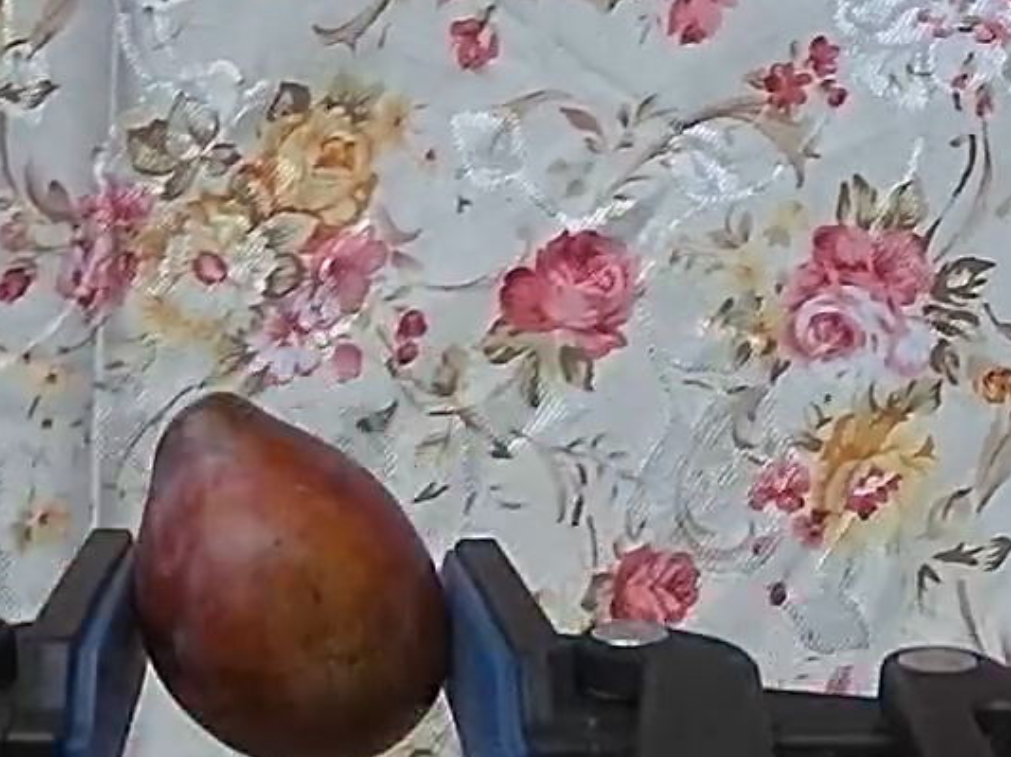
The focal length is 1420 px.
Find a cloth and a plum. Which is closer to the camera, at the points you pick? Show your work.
Cloth: pixel (453, 42), depth ≈ 26.0 cm
Plum: pixel (288, 606), depth ≈ 11.8 cm
Depths: 11.8 < 26.0
Closer: plum
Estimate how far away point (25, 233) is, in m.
0.267
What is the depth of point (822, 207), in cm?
23.8
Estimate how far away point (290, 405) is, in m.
0.248
